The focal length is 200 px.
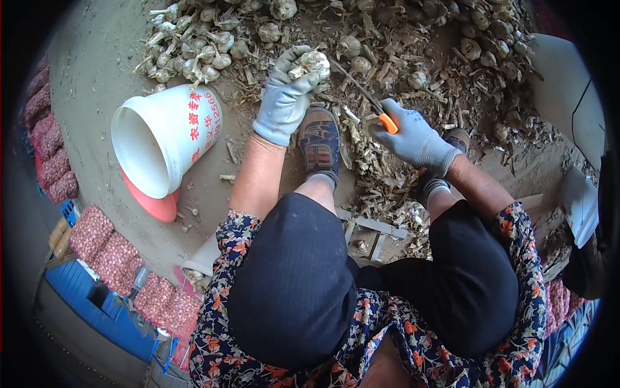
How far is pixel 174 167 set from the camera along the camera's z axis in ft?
1.08

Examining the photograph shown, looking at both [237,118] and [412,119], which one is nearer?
[412,119]

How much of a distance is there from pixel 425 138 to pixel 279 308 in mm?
263

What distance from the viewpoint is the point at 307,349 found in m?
0.13

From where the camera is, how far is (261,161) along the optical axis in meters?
0.29

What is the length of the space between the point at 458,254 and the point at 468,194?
0.291ft

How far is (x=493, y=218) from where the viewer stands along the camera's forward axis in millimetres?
186

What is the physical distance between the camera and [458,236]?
0.683 ft

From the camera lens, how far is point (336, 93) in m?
0.39

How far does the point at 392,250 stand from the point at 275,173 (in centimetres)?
57.6

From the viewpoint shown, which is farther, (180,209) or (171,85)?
(180,209)

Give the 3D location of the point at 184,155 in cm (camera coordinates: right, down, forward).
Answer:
(-26.8, -9.7, 35.4)

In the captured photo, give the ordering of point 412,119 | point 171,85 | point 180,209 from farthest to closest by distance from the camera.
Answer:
1. point 180,209
2. point 171,85
3. point 412,119

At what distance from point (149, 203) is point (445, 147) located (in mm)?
928

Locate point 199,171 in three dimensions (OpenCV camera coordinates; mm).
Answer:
(-394, -103, 622)

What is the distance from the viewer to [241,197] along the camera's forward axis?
0.30m

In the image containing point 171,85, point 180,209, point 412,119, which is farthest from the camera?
point 180,209

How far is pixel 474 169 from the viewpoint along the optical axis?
0.661 feet

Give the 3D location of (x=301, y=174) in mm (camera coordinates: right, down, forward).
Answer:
(-24, -73, 543)

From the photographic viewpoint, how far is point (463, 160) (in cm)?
20.9

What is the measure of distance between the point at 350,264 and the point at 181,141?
44.7 centimetres

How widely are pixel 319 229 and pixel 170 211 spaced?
669 mm
